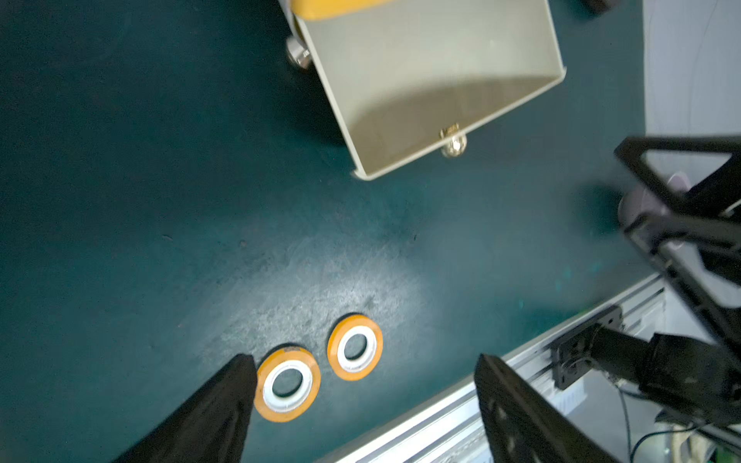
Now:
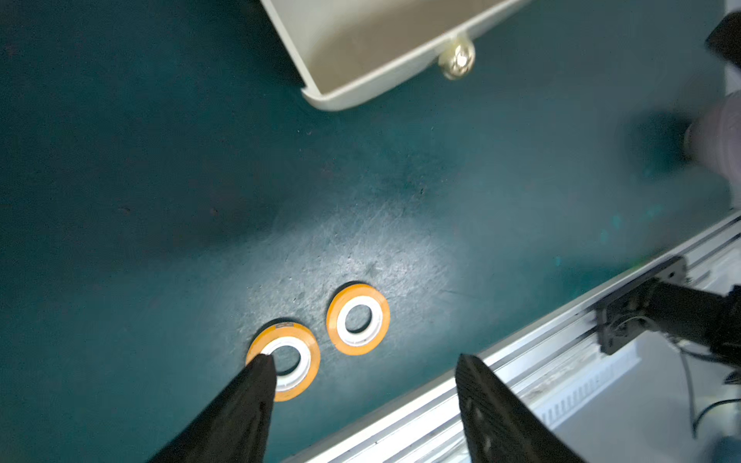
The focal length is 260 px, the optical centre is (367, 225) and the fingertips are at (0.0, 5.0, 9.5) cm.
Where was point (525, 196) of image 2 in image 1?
[495, 247]
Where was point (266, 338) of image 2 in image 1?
[274, 361]
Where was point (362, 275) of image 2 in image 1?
[361, 307]
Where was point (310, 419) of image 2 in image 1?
[304, 441]
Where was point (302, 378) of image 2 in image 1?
[302, 400]
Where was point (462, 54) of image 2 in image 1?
[457, 141]
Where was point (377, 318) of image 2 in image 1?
[371, 347]
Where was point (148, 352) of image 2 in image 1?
[166, 369]
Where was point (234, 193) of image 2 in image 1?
[262, 229]
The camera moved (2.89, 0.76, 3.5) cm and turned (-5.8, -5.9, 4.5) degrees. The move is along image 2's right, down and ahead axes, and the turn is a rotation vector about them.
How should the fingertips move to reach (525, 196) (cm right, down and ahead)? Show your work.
Same point in image 1: (495, 247)
Lens distortion: small, but non-square pixels can throw off triangulation
Depth ≈ 27.0 cm
Right of the camera ≈ 16.5 cm
Down from the camera ≈ -2.8 cm
From the fingertips = (right, down, depth) - fingertips = (16.5, -2.8, 27.0) - (0.0, 5.0, 9.5) = (16.5, -7.8, 17.5) cm
Between the fingers? no
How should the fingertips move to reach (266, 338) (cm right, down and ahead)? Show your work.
Same point in image 1: (274, 361)
Lens distortion: small
With the camera's turn undone = (274, 361) rotated by (5.8, 5.9, -4.5) degrees = (316, 331)
Disparity in x = 316 - 266 = 50 px
Pixels from centre = 316 - 367 = -51 px
Depth = (focal length × move right - pixels from centre × move ahead) / disparity = (260 × 2.89 - (-51) × 3.5) / 50 = (751.4 - (-178.5)) / 50 = 929.9 / 50 = 18.6 cm
Right of the camera ≈ -7.2 cm
Down from the camera ≈ 7.6 cm
From the fingertips = (right, down, depth) - fingertips = (-7.2, 7.6, 18.6) - (0.0, 5.0, 9.5) = (-7.2, 2.6, 9.1) cm
Between the fingers? no
